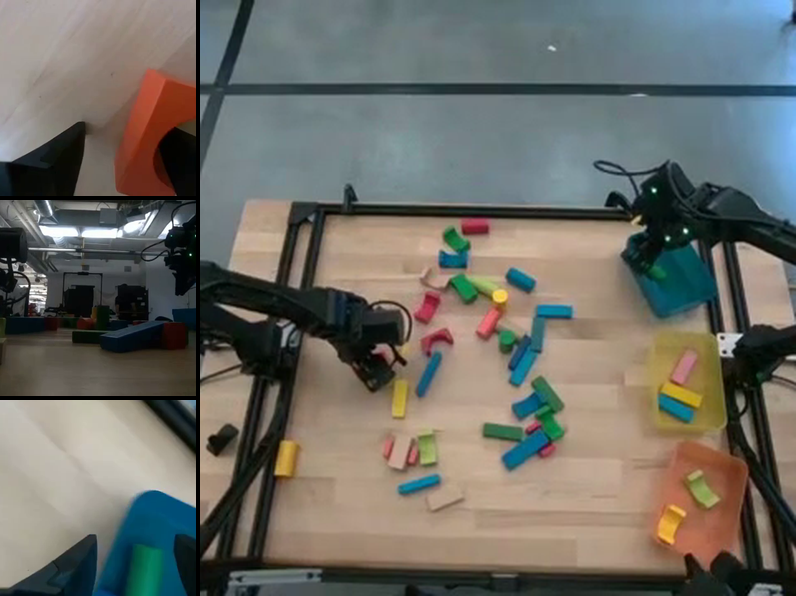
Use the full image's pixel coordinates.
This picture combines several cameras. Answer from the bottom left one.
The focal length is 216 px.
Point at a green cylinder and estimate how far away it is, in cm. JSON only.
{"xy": [143, 579], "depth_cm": 20.0}
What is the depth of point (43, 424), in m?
0.224
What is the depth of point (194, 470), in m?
0.235
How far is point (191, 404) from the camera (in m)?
0.227
